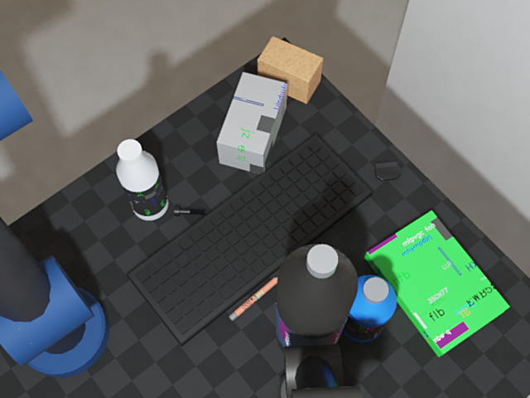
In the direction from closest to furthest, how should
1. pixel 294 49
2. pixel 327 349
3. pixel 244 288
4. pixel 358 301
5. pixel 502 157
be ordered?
pixel 327 349
pixel 358 301
pixel 244 288
pixel 294 49
pixel 502 157

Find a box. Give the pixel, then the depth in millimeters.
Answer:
(291,68), 1065 millimeters

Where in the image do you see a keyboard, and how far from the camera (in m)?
(248,238), 1.004 m

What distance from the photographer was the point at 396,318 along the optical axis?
0.97 meters

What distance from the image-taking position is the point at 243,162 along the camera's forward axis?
104.3cm

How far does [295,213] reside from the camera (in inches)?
40.25

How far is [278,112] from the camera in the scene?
41.00 inches

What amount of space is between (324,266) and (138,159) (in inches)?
12.90

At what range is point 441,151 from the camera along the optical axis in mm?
1690

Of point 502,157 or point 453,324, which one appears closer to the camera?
point 453,324

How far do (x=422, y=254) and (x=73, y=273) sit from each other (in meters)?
0.50

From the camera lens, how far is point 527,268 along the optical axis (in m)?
1.70

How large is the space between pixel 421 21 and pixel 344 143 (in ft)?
1.62

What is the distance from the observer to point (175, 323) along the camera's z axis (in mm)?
957

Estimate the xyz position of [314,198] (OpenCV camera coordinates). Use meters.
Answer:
(0.073, -0.001, 1.032)

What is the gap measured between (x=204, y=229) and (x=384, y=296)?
0.979 ft

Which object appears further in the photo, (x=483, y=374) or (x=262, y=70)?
(x=262, y=70)

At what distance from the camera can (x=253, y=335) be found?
96.4 cm

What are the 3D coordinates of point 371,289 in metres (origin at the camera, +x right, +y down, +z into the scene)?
(0.128, 0.109, 0.839)
